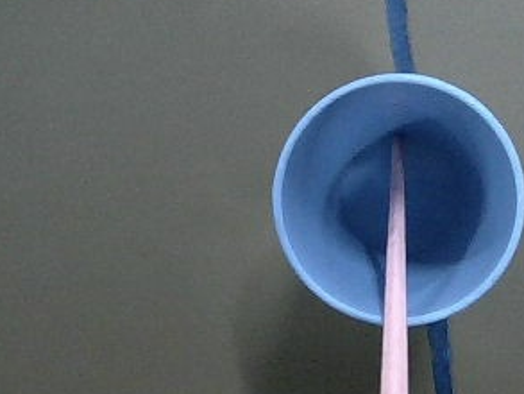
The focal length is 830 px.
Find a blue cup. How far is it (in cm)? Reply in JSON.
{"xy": [465, 183], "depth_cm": 35.5}
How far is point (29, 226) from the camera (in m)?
0.397
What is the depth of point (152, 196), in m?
0.391
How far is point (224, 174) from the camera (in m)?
0.388
